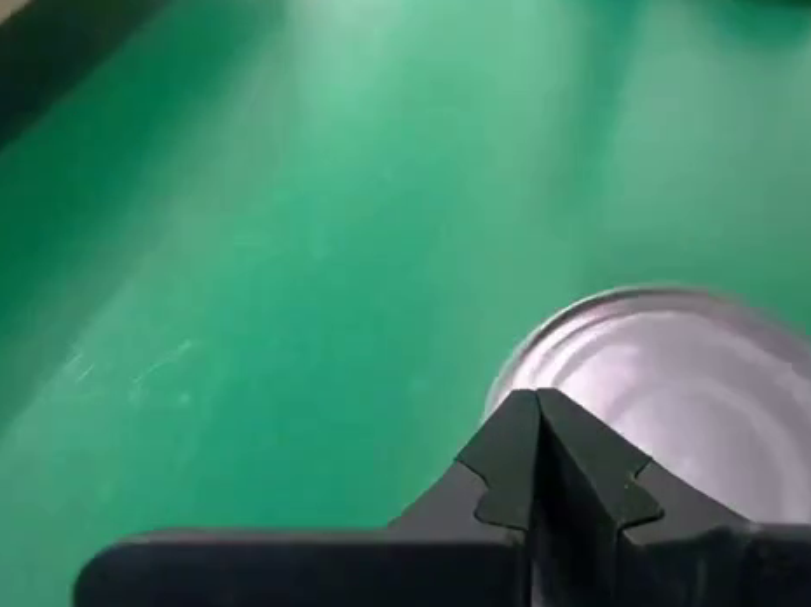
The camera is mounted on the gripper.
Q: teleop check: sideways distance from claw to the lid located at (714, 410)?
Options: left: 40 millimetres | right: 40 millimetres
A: right: 40 millimetres
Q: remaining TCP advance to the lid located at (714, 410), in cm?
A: 1.5 centimetres.
